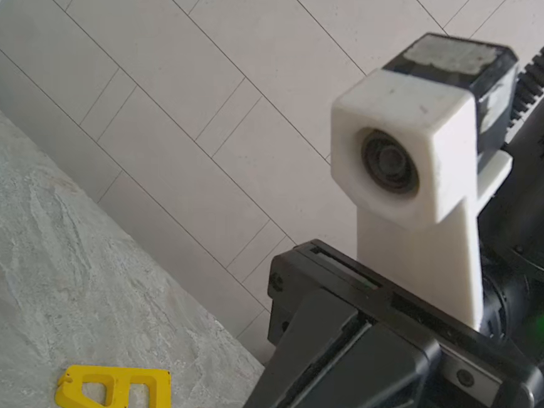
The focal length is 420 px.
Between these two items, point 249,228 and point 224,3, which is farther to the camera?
point 249,228

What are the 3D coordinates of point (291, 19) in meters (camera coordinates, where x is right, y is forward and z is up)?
(0.031, 0.613, 0.251)

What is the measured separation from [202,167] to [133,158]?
0.377ft

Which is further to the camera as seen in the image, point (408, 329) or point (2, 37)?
point (2, 37)

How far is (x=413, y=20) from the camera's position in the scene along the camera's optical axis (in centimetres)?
57.3

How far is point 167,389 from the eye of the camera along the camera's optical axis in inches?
20.12

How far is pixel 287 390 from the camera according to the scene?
0.401 feet

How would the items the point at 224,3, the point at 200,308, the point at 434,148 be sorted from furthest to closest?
the point at 200,308, the point at 224,3, the point at 434,148

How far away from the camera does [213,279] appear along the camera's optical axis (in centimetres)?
72.8

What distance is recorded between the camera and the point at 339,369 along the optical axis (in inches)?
4.81

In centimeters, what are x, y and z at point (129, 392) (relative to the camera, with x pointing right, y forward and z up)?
(-15.8, 49.6, -20.0)

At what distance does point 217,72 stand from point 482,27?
15.32 inches

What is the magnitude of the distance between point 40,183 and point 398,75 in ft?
2.087

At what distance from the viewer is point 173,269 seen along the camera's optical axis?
0.740 m

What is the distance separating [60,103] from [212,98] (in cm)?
25.0

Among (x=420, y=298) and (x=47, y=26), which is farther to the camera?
(x=47, y=26)

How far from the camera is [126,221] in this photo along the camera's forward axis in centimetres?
73.6

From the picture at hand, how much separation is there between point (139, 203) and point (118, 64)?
207 millimetres

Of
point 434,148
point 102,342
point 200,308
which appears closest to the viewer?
point 434,148

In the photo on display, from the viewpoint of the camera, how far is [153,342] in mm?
571

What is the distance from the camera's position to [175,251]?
730mm

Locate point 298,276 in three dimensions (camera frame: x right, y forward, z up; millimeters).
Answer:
(11, 154, -25)

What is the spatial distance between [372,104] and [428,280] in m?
0.065
